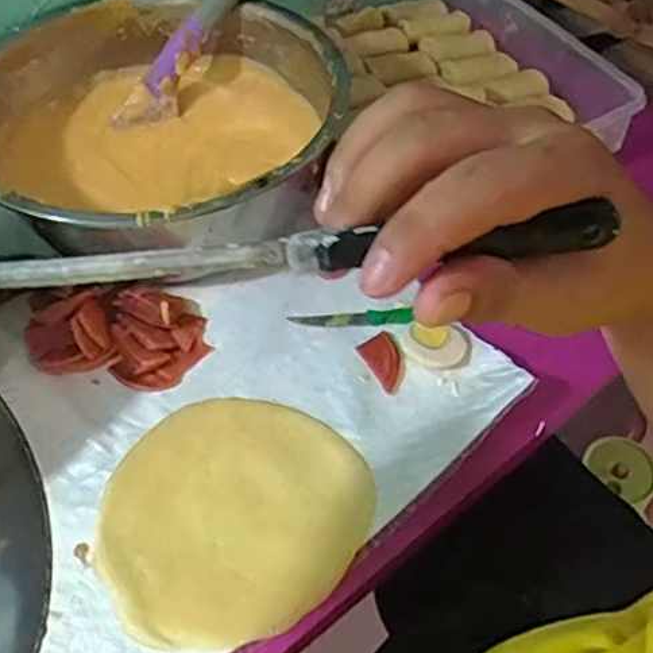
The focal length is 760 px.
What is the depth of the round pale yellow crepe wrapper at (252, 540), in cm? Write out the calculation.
Endpoints: (97, 524), (373, 524)
True size ≈ 18.1 cm
Apparent size = 373 − 97 = 276 px
Depth = focal length × true size ÷ apparent size = 760 × 18.1 ÷ 276 = 49.8 cm
